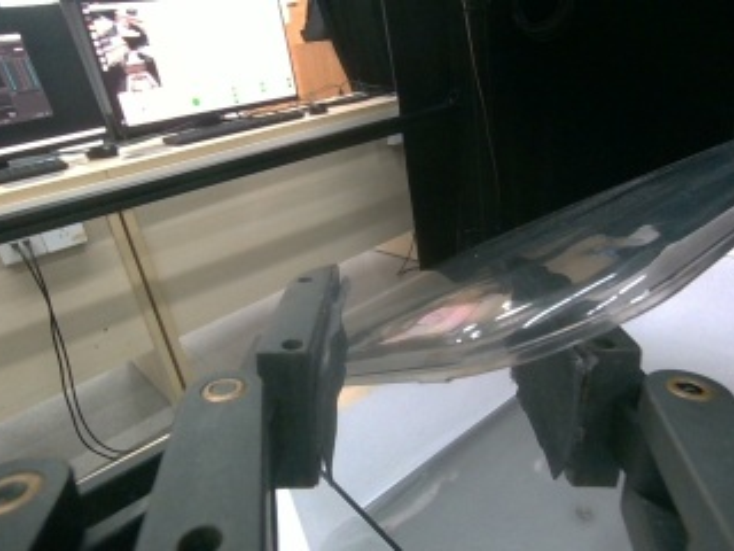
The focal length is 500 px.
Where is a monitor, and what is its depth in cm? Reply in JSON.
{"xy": [186, 56], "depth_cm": 150.5}
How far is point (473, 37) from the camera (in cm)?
128.7
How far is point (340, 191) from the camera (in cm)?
163.0
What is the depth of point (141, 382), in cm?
161.8
